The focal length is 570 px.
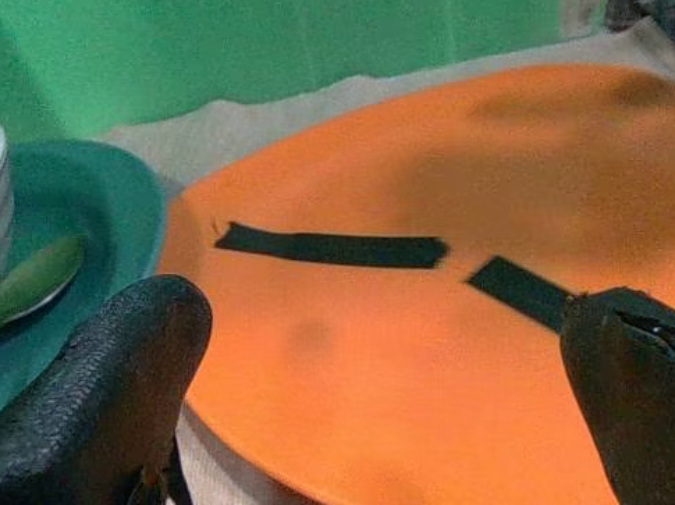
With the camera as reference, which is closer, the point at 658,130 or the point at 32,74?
the point at 658,130

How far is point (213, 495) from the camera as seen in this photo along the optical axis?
0.501 ft

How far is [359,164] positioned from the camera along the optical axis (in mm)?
251

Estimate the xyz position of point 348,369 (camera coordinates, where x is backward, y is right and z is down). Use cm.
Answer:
(-17.3, 0.3, 3.6)

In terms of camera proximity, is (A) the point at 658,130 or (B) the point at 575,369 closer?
(B) the point at 575,369

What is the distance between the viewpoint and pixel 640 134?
0.224m

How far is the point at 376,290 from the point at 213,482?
3.18 inches

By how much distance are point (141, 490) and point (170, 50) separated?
0.294 meters

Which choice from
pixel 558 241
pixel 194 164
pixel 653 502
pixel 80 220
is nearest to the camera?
pixel 653 502

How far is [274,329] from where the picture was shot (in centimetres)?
18.9

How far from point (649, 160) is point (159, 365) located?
0.203 m

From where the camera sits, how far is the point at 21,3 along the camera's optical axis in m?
0.302

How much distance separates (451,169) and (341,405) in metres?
0.119

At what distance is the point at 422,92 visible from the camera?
10.75 inches

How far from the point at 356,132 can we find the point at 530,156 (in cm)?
7.9

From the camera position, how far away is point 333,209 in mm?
234

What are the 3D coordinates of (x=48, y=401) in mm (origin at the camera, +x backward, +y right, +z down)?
(-62, -32, 17)

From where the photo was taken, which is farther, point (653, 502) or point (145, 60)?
point (145, 60)

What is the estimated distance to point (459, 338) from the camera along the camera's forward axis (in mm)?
174

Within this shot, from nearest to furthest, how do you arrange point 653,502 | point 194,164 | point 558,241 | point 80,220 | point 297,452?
point 653,502 < point 297,452 < point 558,241 < point 80,220 < point 194,164

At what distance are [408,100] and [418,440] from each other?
0.173 metres

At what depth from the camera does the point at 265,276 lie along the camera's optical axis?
21.1 cm

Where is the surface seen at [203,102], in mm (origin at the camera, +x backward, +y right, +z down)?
(-340, -80, -90)
